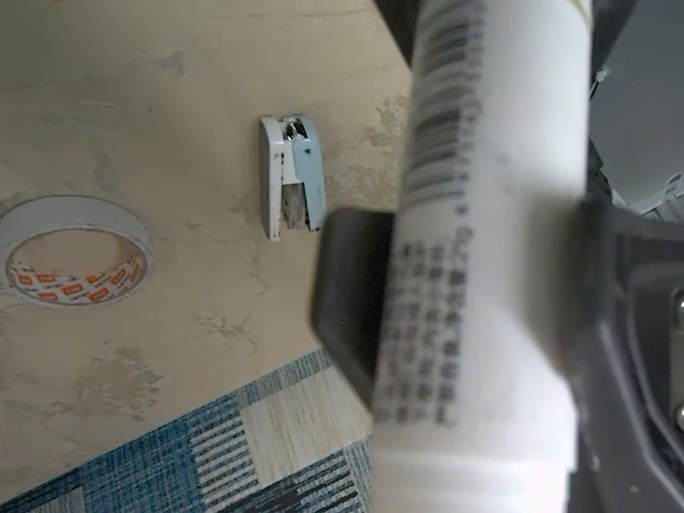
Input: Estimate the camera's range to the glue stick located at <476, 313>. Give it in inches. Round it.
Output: around 2 in
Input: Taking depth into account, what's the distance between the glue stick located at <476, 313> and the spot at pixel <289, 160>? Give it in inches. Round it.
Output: around 15 in
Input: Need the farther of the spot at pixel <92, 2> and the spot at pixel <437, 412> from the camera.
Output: the spot at pixel <92, 2>
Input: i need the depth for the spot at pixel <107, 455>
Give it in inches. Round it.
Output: around 31 in
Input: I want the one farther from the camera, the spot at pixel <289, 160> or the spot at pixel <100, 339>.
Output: the spot at pixel <100, 339>
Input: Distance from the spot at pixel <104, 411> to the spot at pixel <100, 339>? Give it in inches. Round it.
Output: around 5 in
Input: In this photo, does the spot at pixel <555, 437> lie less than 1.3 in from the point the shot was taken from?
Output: no
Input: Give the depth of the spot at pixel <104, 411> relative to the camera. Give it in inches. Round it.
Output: around 26 in
